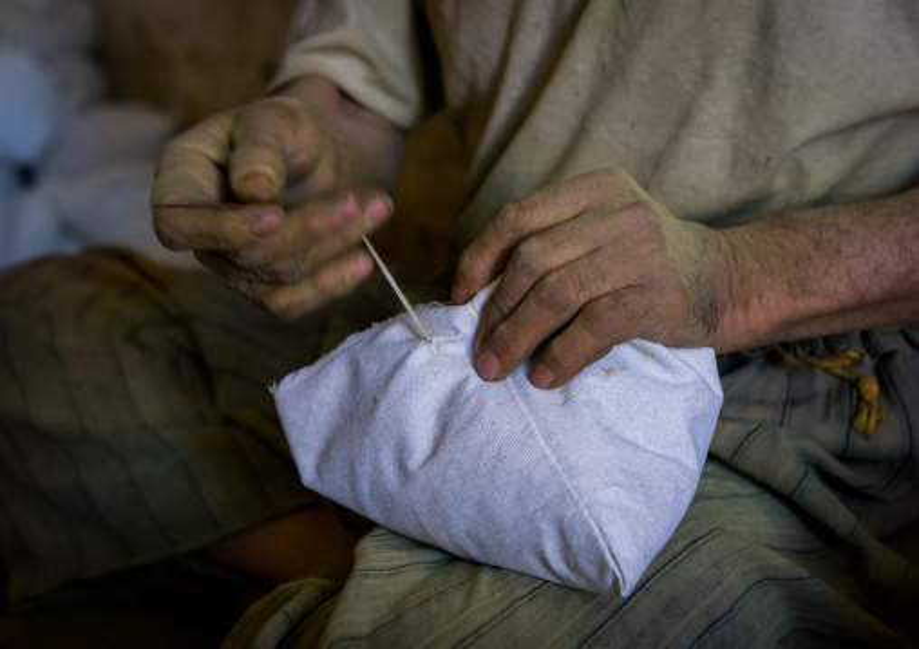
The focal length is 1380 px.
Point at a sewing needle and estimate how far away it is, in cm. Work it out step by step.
Pixel: (397, 290)
Opposite edges: (362, 237), (429, 340)
Apparent size = sqrt((429 - 362)^2 + (340 - 237)^2) = 123 px
Physical size ≈ 5.7 cm
Depth = focal length * physical size / apparent size = 1380 * 5.7 / 123 = 64.0 cm
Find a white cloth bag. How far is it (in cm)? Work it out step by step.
Pixel: (507, 449)
Opposite edges: (279, 409), (699, 474)
Apparent size = sqrt((699 - 279)^2 + (474 - 409)^2) = 425 px
Physical size ≈ 19.0 cm
Depth = focal length * physical size / apparent size = 1380 * 19.0 / 425 = 61.7 cm
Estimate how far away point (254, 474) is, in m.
0.86
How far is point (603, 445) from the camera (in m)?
0.61
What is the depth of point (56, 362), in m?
0.87
